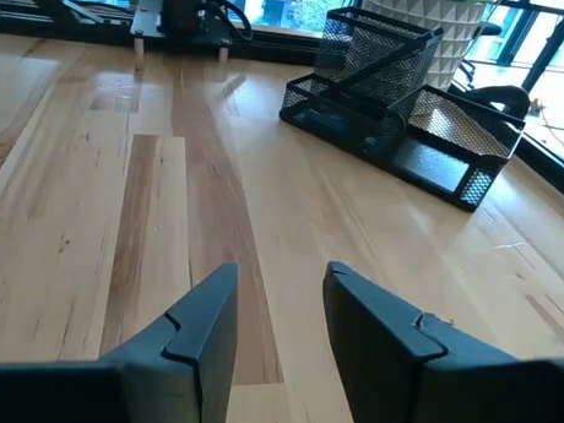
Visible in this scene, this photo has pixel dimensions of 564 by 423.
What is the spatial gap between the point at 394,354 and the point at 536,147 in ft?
1.503

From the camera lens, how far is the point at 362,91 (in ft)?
1.341

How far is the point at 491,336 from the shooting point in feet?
0.808

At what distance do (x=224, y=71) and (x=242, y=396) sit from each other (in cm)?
40.3

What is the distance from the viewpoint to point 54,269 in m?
0.213

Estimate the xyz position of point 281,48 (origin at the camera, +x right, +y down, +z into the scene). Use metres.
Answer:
(-0.002, -0.221, 0.543)

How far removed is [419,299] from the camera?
0.843ft

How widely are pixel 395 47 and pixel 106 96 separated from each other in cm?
28.2

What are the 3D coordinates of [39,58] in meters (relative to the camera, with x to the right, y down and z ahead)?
(-0.267, -0.169, 0.418)

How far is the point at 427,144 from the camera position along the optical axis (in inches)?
16.75

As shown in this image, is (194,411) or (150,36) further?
(150,36)

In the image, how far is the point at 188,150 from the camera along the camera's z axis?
1.097 feet

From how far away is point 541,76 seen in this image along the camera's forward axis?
9.514ft

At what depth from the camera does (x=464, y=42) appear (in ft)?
1.470

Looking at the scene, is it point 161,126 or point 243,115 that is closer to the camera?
point 161,126

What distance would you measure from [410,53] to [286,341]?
0.296 m

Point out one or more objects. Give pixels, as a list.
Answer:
- low mesh tray [426, 142]

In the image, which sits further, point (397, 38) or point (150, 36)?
point (150, 36)
